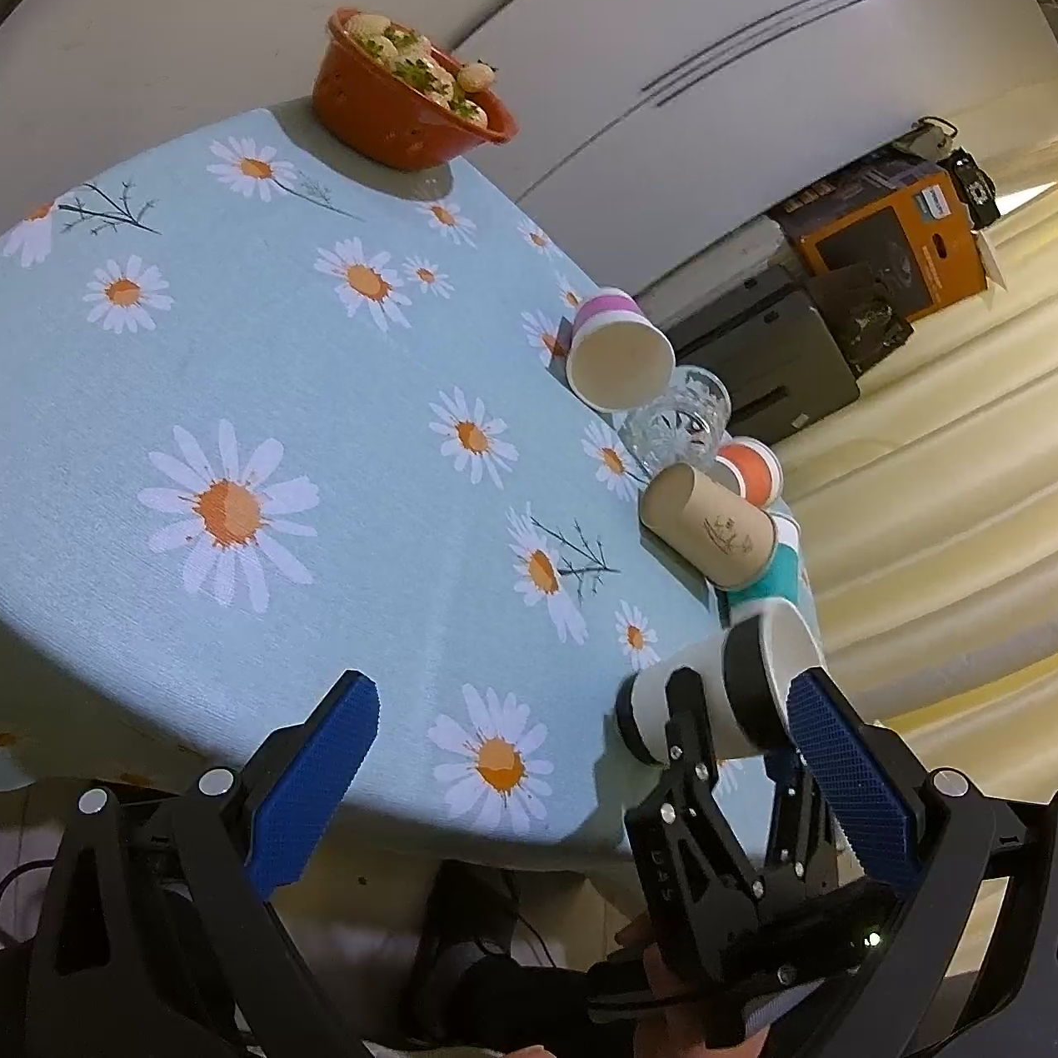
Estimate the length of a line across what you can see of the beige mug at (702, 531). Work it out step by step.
Actual size ≈ 5.6 cm
Edges: (682, 555), (735, 494)
Size in the image = √((735 − 682)² + (555 − 494)²) = 81 px
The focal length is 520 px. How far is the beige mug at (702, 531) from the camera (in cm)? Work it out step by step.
Distance = focal length × actual size ÷ size in the image = 520 × 5.6 ÷ 81 = 36.0 cm
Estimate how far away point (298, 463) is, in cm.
16.5
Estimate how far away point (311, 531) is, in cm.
16.0
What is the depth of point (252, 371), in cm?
16.0
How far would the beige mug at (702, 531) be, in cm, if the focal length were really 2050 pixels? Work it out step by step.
Distance = focal length × actual size ÷ size in the image = 2050 × 5.6 ÷ 81 = 141.7 cm
